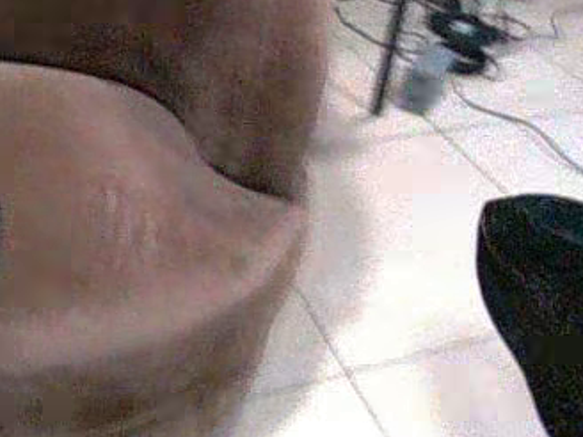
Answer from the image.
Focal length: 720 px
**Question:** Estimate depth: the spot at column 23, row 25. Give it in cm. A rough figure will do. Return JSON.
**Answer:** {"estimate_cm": 94}

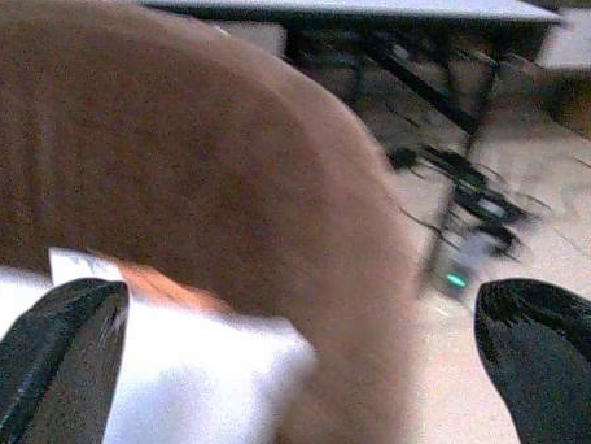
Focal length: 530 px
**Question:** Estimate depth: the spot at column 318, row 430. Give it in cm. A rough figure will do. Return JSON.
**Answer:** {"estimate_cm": 42}

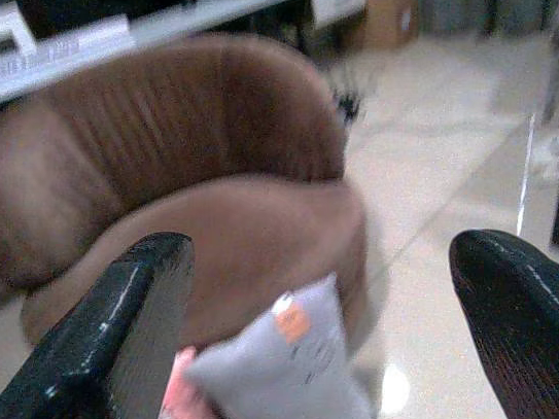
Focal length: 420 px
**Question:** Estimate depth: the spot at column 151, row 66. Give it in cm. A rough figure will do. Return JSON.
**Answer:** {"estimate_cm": 106}

